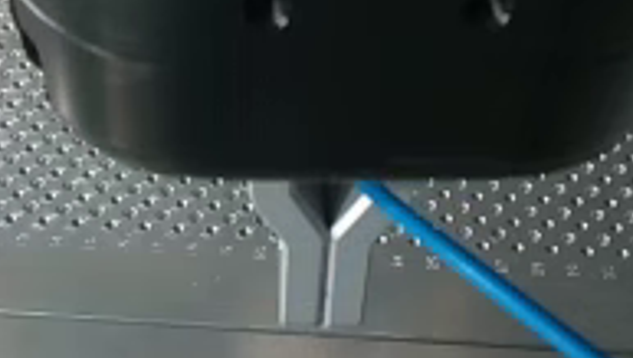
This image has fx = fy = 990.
Along the viewing direction, how far away is point x=513, y=346? I need it in centimeters.

54.4

Camera-to-point x=565, y=182 range? I need it in centimeters.

63.3

What depth would a depth sensor at the camera report for point x=47, y=228? I need it in centimeters.

57.7

For this image, determine the depth of point x=175, y=353. I need it in centimeters.

52.2

Estimate depth: point x=598, y=290. I need it in centimeters.

57.4

How much distance separates the camera from point x=237, y=277? I need it in centimeters.

56.2

distance point x=47, y=228 and point x=598, y=290
I need it in centimeters.

31.9

